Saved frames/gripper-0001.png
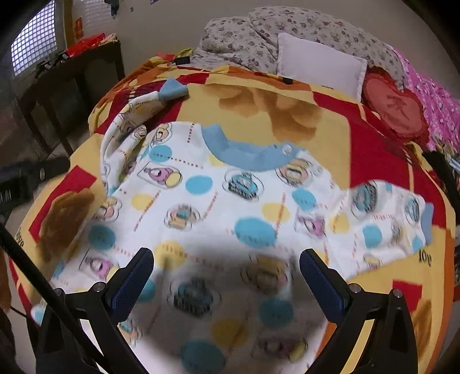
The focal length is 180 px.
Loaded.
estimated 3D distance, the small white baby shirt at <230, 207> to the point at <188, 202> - 0.04 metres
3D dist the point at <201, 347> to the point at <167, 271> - 0.07 metres
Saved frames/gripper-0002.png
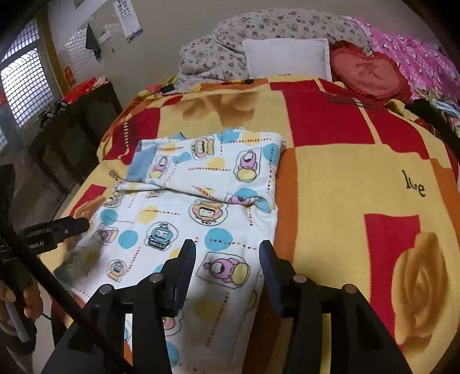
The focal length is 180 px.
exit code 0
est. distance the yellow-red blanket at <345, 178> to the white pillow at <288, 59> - 0.67 metres
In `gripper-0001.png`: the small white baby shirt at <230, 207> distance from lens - 0.17 metres
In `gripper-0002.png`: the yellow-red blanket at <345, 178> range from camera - 0.18 metres
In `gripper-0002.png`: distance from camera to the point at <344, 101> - 0.21 metres
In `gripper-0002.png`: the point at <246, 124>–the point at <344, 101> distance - 0.17 metres
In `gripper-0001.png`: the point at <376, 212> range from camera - 0.14 metres
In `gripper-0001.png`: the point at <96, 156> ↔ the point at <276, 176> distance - 0.28 metres
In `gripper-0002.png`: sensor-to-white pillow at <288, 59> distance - 0.54 metres
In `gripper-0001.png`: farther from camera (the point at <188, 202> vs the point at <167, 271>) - The point at <188, 202>
